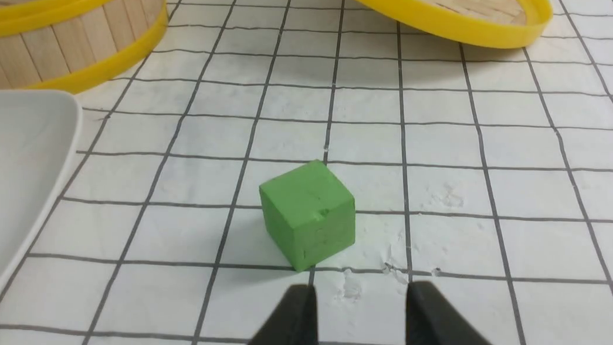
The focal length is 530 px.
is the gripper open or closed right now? Open, at least partly
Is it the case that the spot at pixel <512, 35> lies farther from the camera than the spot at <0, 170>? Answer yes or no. yes
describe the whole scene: A green block sits on a white surface marked with a grid of black lines, just ahead of two dark gripper fingertips. Round yellow-rimmed items that look like bamboo or wood are partly visible at the top left and top right. Part of a smooth white object shows at the left edge.
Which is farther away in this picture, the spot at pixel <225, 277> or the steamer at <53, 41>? the steamer at <53, 41>
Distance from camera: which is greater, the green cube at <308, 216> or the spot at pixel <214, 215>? the spot at pixel <214, 215>
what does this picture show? A wrist camera view of a green cube on a white gridded surface, with dark gripper tips at the bottom and parts of yellow-rimmed round items and a white object around the edges.
